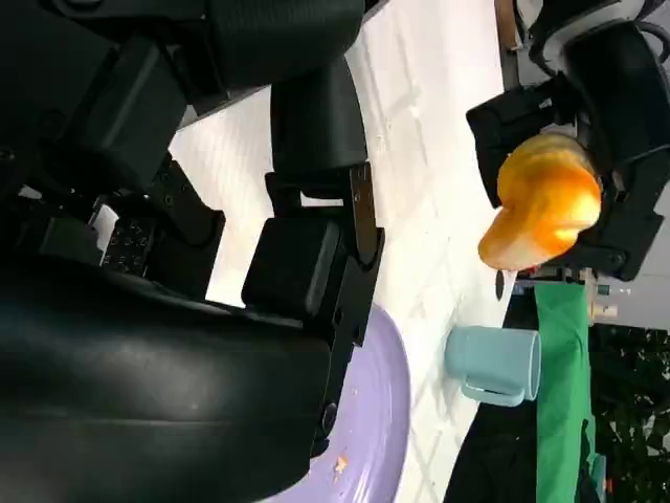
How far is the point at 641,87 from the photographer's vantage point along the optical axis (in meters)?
0.18

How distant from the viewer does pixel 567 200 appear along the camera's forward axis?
0.556 feet

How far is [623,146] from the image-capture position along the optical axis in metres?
0.18

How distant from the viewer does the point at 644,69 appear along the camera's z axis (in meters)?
0.18

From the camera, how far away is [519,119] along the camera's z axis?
23.1 cm
